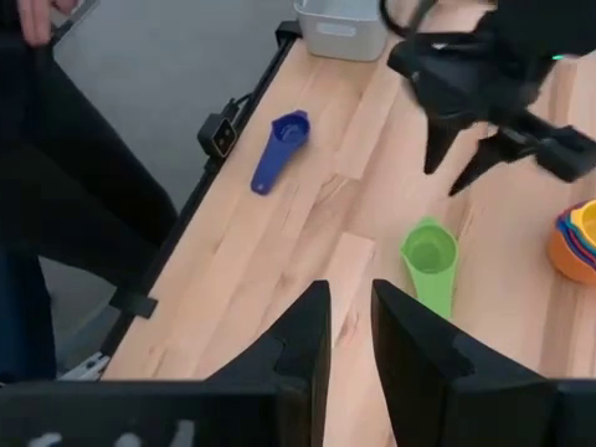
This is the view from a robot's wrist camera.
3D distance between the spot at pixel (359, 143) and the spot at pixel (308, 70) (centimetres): 17.0
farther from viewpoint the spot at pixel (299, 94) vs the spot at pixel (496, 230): spot at pixel (299, 94)
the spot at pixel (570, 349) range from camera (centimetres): 40.3
